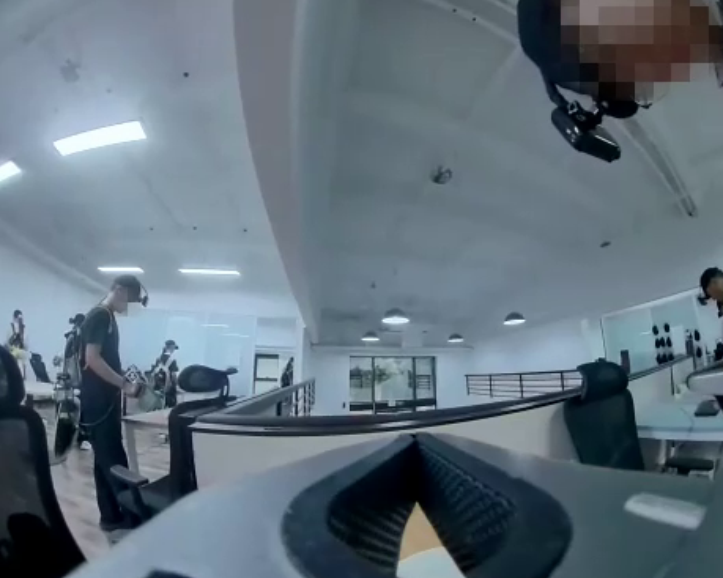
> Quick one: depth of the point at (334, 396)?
6.026 meters
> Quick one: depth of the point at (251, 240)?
4.505 meters
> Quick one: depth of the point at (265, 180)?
1.279 meters
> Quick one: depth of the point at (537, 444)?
0.659 meters
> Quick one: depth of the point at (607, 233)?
3.071 meters
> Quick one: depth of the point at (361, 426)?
0.632 meters
